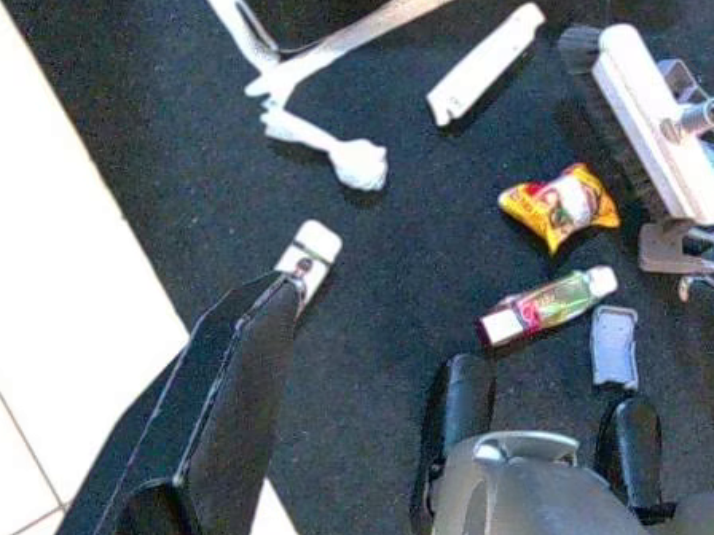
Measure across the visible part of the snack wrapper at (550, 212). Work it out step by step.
Actual span ≈ 10.1 cm
Edge pixels: (521, 225), (606, 189)
Span in pixels = √((606 − 521)² + (225 − 189)²) = 92 px
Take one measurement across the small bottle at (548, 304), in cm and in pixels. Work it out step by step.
Actual span ≈ 4.6 cm
Edge pixels: (542, 287), (557, 327)
Span in pixels = √((557 − 542)² + (327 − 287)²) = 43 px
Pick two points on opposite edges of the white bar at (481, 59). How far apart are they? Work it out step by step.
Actual span ≈ 4.4 cm
Edge pixels: (471, 49), (499, 77)
Span in pixels = √((499 − 471)² + (77 − 49)²) = 40 px
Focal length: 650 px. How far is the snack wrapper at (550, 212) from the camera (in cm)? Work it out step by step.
Distance from the camera = focal length × actual span ÷ span in pixels = 650 × 10.1 ÷ 92 = 71.4 cm
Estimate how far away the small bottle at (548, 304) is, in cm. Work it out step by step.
Distance from the camera = focal length × actual span ÷ span in pixels = 650 × 4.6 ÷ 43 = 69.5 cm
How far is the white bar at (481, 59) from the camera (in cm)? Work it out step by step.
Distance from the camera = focal length × actual span ÷ span in pixels = 650 × 4.4 ÷ 40 = 71.5 cm
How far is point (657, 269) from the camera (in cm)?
71.1
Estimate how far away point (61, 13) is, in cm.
67.2
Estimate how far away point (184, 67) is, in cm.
68.0
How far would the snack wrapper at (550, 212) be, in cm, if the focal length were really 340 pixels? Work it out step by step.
Distance from the camera = focal length × actual span ÷ span in pixels = 340 × 10.1 ÷ 92 = 37.3 cm
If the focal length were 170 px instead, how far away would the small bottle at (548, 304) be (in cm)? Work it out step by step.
Distance from the camera = focal length × actual span ÷ span in pixels = 170 × 4.6 ÷ 43 = 18.2 cm
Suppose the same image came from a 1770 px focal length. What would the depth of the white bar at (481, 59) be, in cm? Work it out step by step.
Distance from the camera = focal length × actual span ÷ span in pixels = 1770 × 4.4 ÷ 40 = 194.7 cm
